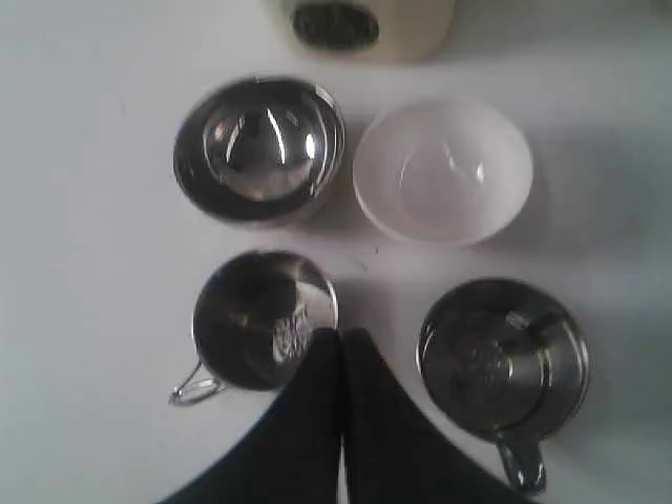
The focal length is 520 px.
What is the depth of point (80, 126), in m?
0.486
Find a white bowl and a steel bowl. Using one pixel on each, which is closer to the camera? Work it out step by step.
White bowl: pixel (442, 171), depth ~ 40.9 cm
Steel bowl: pixel (259, 147), depth ~ 36.0 cm
Comparison: 36.0 < 40.9
Closer: steel bowl
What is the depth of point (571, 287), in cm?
36.0
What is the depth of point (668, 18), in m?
0.443
